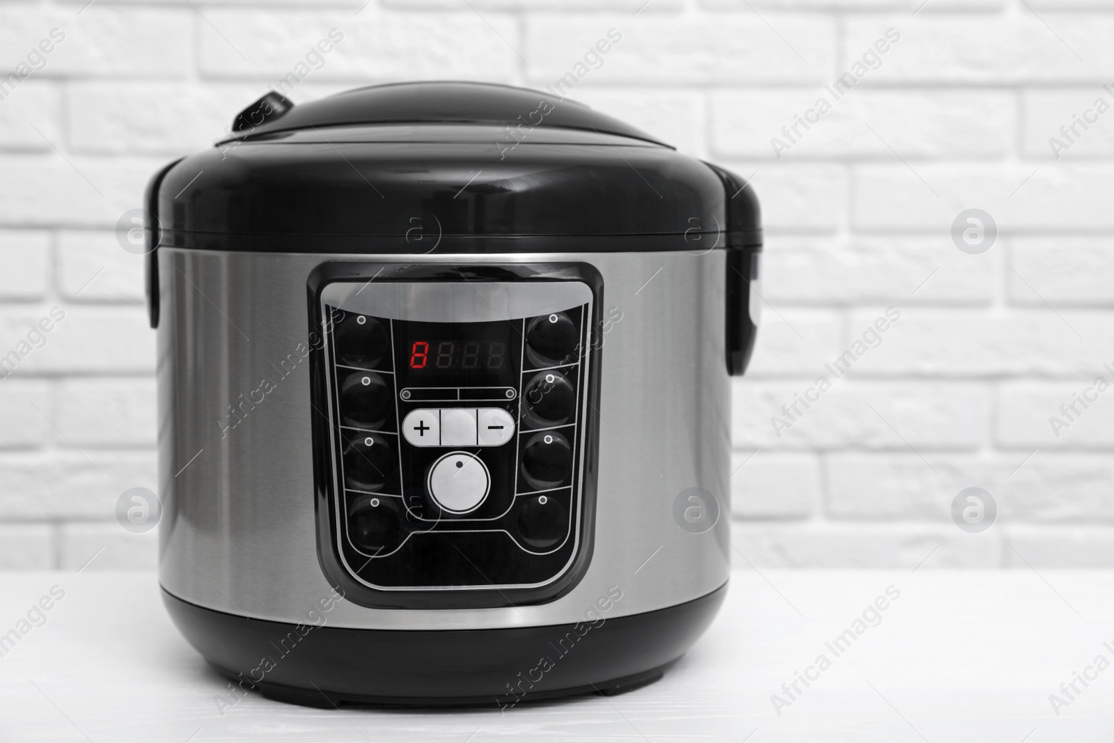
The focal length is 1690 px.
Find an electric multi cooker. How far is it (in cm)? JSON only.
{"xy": [445, 395], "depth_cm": 74.4}
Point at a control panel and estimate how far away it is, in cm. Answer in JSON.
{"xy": [457, 432], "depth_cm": 74.6}
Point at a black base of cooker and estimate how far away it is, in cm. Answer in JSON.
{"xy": [439, 659], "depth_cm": 75.4}
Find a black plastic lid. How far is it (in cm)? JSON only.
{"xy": [445, 180], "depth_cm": 73.5}
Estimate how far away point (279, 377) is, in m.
0.76
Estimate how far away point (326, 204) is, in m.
0.74
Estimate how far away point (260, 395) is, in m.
0.76
